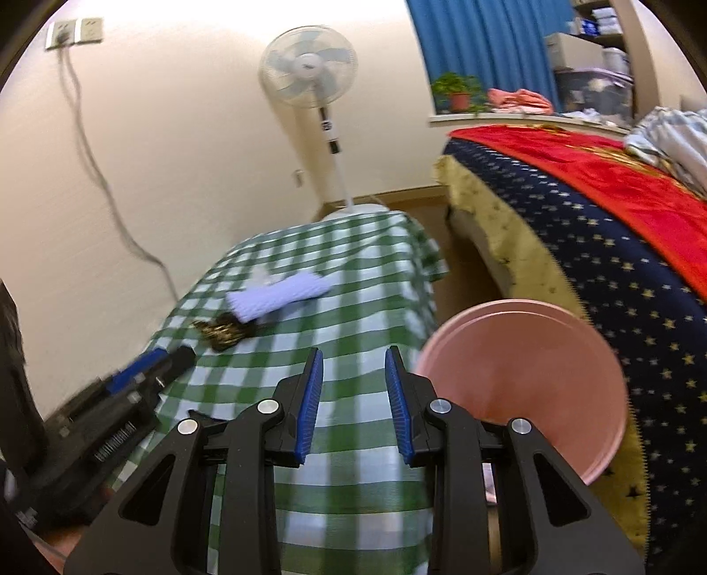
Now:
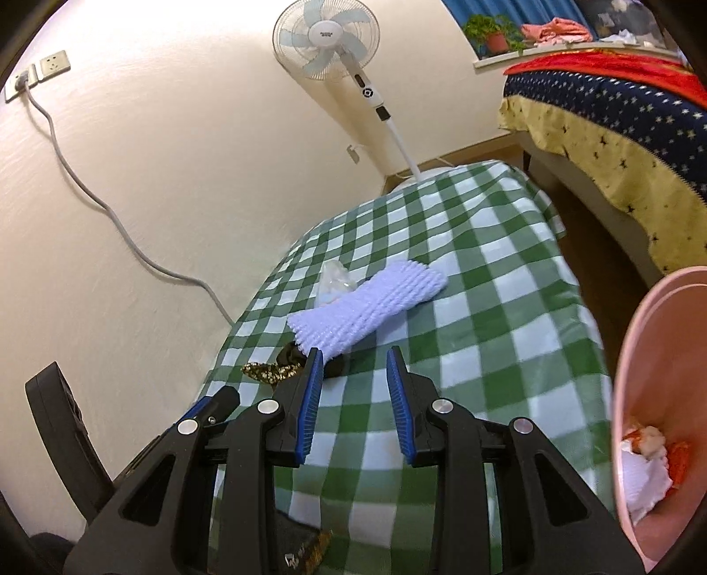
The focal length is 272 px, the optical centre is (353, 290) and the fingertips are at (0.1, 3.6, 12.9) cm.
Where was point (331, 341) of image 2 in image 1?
[249, 312]
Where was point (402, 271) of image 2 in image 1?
[306, 277]
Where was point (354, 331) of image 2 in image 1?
[265, 308]
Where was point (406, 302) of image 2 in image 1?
[301, 295]
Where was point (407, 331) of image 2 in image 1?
[300, 313]
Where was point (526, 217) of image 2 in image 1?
[398, 255]
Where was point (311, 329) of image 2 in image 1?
[241, 302]
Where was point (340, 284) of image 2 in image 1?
[264, 281]
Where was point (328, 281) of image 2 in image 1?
[256, 279]
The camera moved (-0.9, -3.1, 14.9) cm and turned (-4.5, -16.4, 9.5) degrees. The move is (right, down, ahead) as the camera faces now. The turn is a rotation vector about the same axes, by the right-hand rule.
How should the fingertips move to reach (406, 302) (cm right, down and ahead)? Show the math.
Same point in image 1: (301, 295)
Lens distortion: small
Without the rotation = (301, 295) rotated by (4.5, 16.4, -9.5) degrees = (379, 276)
Disparity in x = 379 - 406 = -27 px
Pixels from centre = 379 - 353 = 26 px
Depth = (focal length × move right - pixels from centre × move ahead) / disparity = (272 × (-0.9) - 26 × 14.9) / (-27) = (-244.8 - 387.4) / (-27) = -632.2 / (-27) = 23.4 cm
Right of the camera = (x - centre x) × depth / focal length = (406 - 353) × 23.4 / 272 = 4.6 cm
Down from the camera = (y - centre y) × depth / focal length = (302 - 290) × 23.4 / 272 = 1.0 cm
From the fingertips = (right, down, depth) - fingertips = (4.6, 1.0, 23.4) - (0.1, 3.6, 12.9) = (4.5, -2.6, 10.5) cm
Between the fingers? no
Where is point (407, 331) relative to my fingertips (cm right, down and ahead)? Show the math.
Same point in image 1: (300, 313)
Lens distortion: small
Without the rotation = (300, 313) rotated by (4.5, 16.4, -9.5) degrees = (381, 293)
Disparity in y = 293 - 331 = -38 px
Pixels from centre = 293 - 290 = 3 px
Depth = (focal length × move down - pixels from centre × move ahead) / disparity = (272 × (-3.1) - 3 × 14.9) / (-38) = (-843.2 - 44.7) / (-38) = -887.9 / (-38) = 23.4 cm
Right of the camera ≈ 4.8 cm
Down from the camera ≈ 3.5 cm
From the fingertips = (right, down, depth) - fingertips = (4.8, 3.5, 23.4) - (0.1, 3.6, 12.9) = (4.7, -0.1, 10.5) cm
Between the fingers? no
